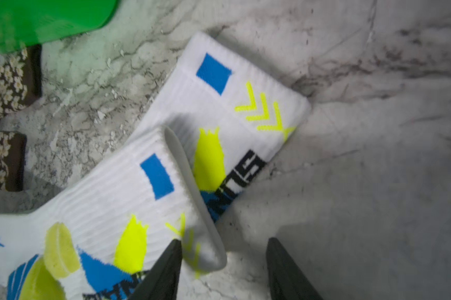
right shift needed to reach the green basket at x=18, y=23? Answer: No
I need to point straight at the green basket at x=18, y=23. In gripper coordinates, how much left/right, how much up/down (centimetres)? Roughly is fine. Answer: Left 19 centimetres; up 11 centimetres
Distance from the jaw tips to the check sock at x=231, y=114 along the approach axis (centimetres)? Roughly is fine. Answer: 3 centimetres
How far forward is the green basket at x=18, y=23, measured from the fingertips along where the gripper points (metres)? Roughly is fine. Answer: 0.13 metres
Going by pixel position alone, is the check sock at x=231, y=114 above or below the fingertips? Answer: Above
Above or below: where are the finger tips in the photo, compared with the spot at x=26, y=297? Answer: Above
